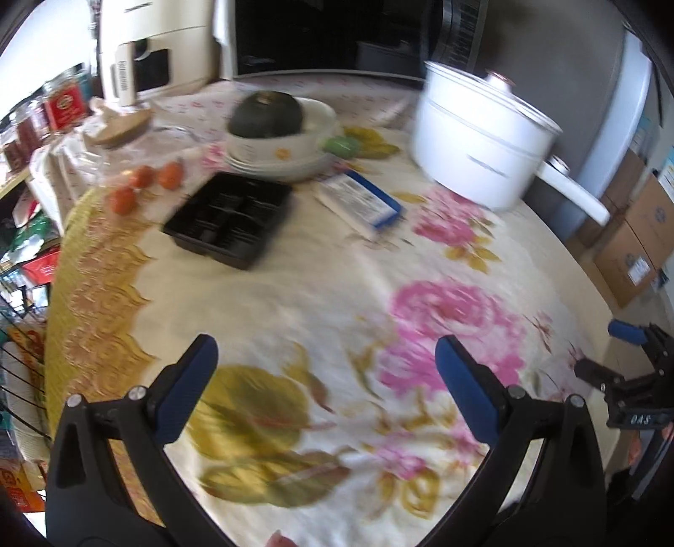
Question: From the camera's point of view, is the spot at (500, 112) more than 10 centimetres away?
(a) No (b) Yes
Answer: b

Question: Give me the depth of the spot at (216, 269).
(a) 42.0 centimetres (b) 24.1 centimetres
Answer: b

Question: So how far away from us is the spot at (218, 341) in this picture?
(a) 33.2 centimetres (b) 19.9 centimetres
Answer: b

